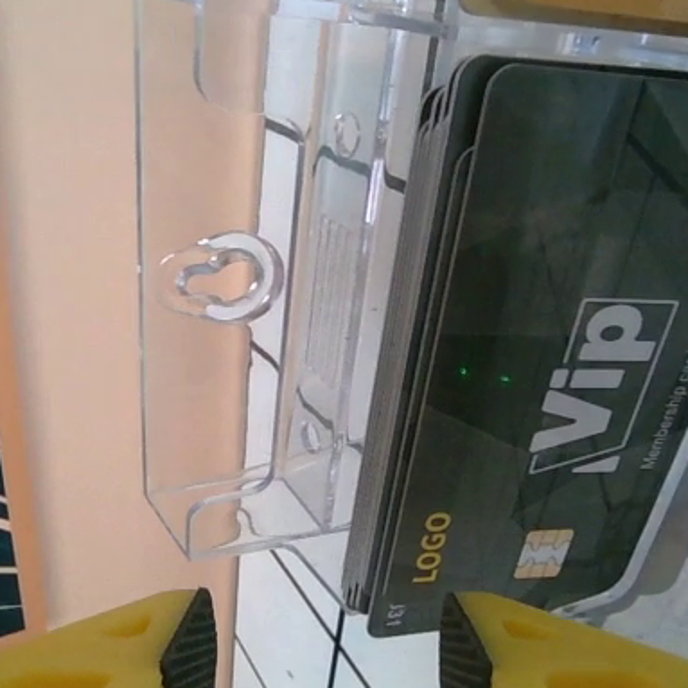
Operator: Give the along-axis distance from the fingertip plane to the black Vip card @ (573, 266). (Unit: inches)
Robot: 0.7 inches
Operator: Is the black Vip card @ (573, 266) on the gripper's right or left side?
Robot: Right
